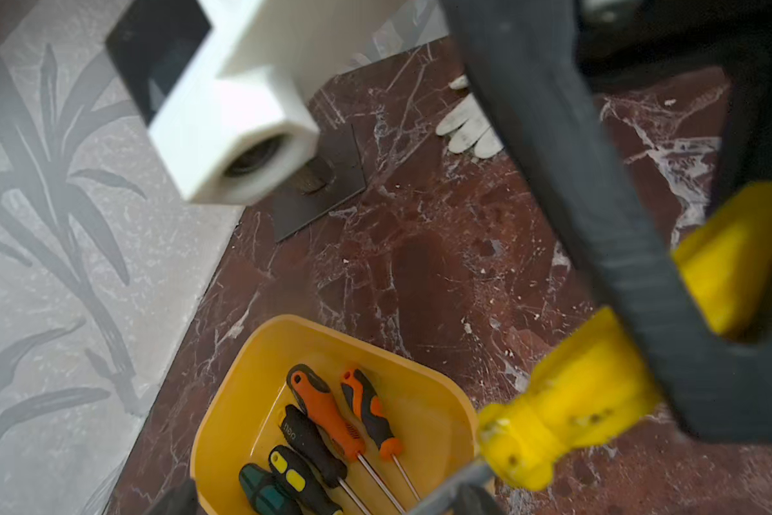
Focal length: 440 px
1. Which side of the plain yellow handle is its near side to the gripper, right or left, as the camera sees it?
left
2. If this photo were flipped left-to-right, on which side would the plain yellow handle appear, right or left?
left
